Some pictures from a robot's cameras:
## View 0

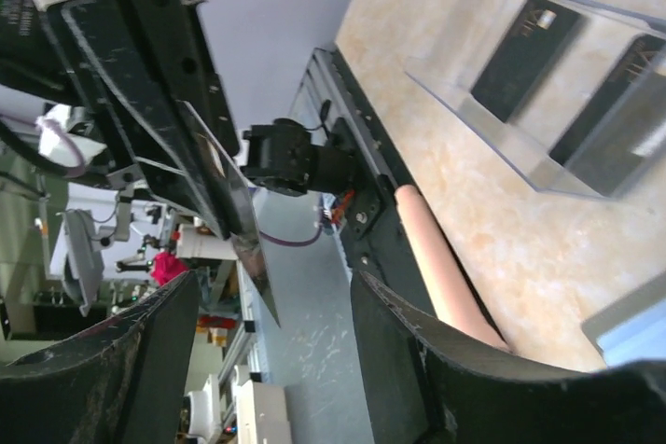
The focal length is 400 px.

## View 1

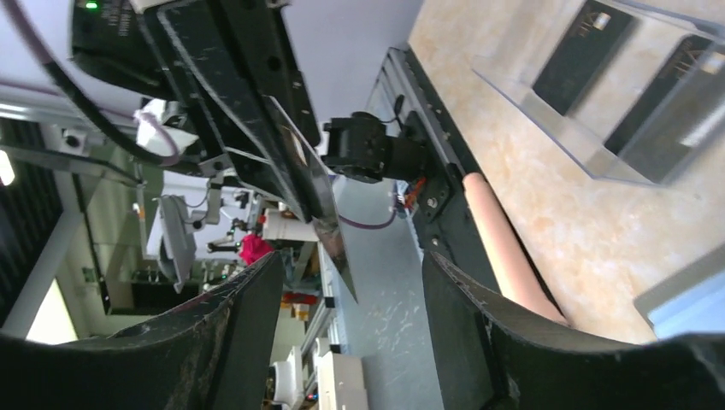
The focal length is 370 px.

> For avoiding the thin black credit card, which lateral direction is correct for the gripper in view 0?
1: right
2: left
2
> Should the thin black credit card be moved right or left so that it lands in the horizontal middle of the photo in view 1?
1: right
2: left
2
